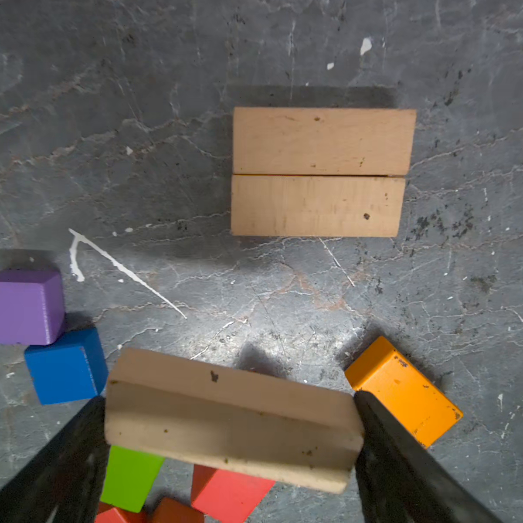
Question: Would it be a mistake to describe the tan wood block at <286, 140> as being to the left of the blue cube at <68, 369> in this photo?
Answer: yes

Question: Placing cropped thumbnails of the small purple wooden cube at <22, 295> and the tan wood block at <286, 140> side by side in their original left-to-right order, which would be at the left end, the tan wood block at <286, 140> or the small purple wooden cube at <22, 295>?
Answer: the small purple wooden cube

Question: Gust hitting the small purple wooden cube at <22, 295> on its centre-facing side: would it move left or right in the photo?
Answer: left

Question: With y measured downward from the top of the image, whose center has the higher y number, the tan wood block at <286, 140> or the small purple wooden cube at <22, 295>?
Answer: the small purple wooden cube

